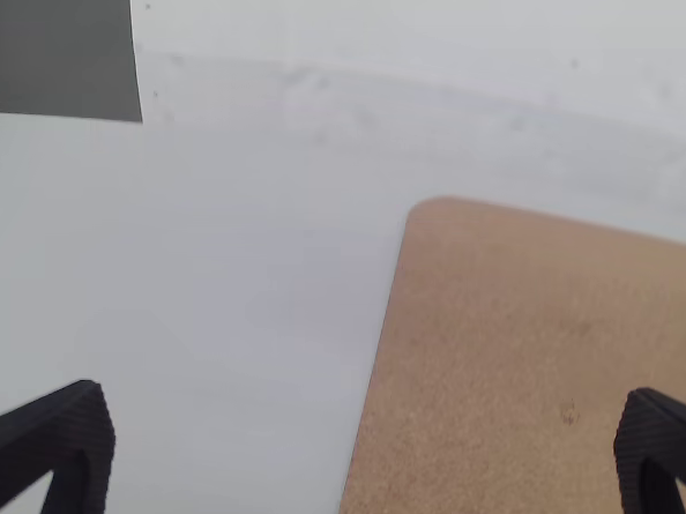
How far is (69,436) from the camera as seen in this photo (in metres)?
0.082

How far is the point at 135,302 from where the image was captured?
1.353ft

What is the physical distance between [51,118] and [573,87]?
0.531m

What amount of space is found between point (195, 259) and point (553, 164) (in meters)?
0.390

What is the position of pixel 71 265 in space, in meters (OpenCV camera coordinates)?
(-0.203, 0.005, 0.434)

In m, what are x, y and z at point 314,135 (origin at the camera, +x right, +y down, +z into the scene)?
(-0.031, -0.132, 0.683)

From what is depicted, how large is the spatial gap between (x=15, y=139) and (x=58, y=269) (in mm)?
219

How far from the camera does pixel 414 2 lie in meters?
0.557

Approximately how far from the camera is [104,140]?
1.818 feet

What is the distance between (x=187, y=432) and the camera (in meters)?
0.342

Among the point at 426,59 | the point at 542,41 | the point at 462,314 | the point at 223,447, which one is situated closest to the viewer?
the point at 223,447

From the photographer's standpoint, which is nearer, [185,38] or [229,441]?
[229,441]

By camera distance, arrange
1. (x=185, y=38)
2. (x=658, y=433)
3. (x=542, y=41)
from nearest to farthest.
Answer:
(x=658, y=433)
(x=542, y=41)
(x=185, y=38)

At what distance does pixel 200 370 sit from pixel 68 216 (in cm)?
19.7

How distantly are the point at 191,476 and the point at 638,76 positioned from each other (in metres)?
0.526

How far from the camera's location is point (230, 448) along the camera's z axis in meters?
0.336

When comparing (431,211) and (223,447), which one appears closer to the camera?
(223,447)

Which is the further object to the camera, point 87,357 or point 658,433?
point 87,357

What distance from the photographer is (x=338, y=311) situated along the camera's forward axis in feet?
1.369

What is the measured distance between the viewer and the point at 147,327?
397 millimetres

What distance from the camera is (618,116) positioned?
0.577 metres

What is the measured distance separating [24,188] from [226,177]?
0.191m

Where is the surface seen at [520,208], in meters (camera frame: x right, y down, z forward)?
(0.146, -0.040, 0.510)
